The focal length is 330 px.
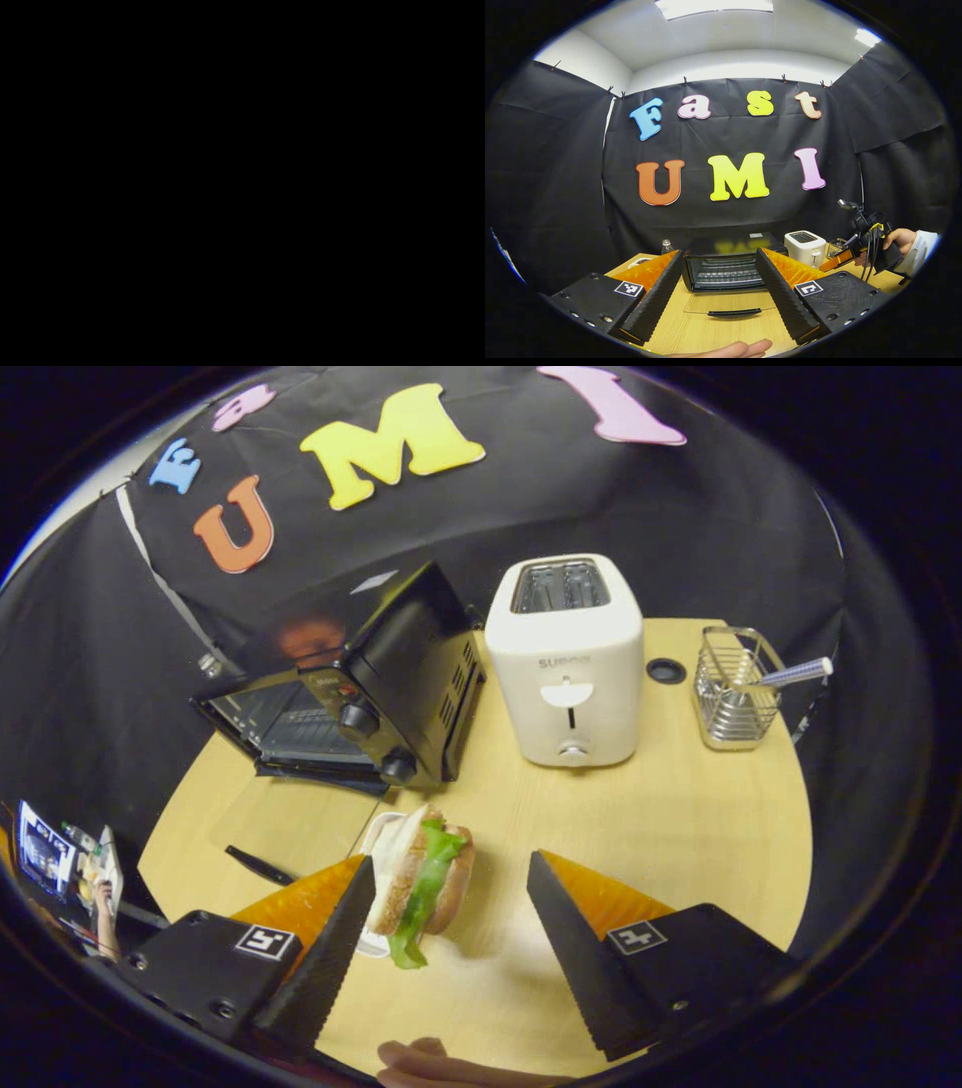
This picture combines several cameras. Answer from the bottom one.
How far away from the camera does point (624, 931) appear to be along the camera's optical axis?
6.8cm

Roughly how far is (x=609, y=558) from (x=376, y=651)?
1.665ft

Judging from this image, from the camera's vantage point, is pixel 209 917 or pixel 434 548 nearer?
pixel 209 917

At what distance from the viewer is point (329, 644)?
22.4 cm

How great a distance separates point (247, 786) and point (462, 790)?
404mm

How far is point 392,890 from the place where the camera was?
143 mm

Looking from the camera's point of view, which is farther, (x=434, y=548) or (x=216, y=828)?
(x=434, y=548)

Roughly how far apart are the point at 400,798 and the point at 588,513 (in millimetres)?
595

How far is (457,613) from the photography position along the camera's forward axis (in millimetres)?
375

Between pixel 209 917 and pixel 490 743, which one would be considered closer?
pixel 209 917

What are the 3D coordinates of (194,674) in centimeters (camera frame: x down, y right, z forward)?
(-21.3, -93.9, 74.2)

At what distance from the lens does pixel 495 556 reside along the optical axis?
538 millimetres

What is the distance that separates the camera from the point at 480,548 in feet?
1.730

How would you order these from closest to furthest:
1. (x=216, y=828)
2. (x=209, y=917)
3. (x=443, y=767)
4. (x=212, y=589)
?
(x=209, y=917) → (x=443, y=767) → (x=216, y=828) → (x=212, y=589)

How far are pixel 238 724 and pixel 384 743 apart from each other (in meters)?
0.294

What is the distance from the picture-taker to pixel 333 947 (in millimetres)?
69

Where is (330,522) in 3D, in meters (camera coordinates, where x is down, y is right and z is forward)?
(-0.512, -0.305, 0.508)

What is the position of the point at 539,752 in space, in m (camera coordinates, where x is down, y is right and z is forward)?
(0.027, 0.055, 0.297)

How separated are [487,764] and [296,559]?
712 millimetres

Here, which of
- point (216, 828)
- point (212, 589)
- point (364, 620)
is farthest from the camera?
point (212, 589)

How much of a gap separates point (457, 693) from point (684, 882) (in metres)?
0.316

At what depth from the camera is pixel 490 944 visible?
20.1 centimetres

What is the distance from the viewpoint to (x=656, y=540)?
42.3 centimetres
